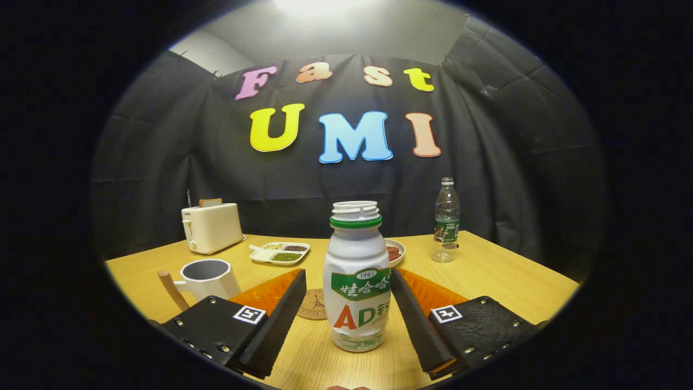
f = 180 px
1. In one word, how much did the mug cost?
Unknown
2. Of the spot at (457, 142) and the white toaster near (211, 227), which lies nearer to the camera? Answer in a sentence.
The nearer to the camera, of the spot at (457, 142) and the white toaster near (211, 227), is the white toaster near (211, 227).
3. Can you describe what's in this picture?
A gripper's two jaws flank a white bottle with a green label on a wooden table, with a mug, a toaster, a sectioned dish and a clear bottle around it, and colorful letters reading "Fast UMI" on a black cloth behind.
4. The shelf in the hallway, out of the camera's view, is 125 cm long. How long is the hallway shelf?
125 cm
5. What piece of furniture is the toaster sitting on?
A wooden table
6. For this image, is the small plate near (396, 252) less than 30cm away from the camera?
no
